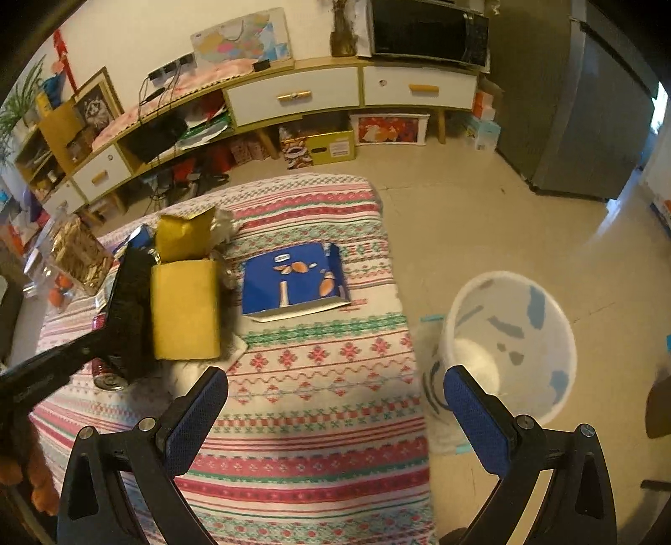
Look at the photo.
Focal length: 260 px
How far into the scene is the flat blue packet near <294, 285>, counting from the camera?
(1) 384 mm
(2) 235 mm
2
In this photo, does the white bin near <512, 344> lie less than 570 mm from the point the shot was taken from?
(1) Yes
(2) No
1
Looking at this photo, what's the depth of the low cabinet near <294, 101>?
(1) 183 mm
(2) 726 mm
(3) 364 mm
2
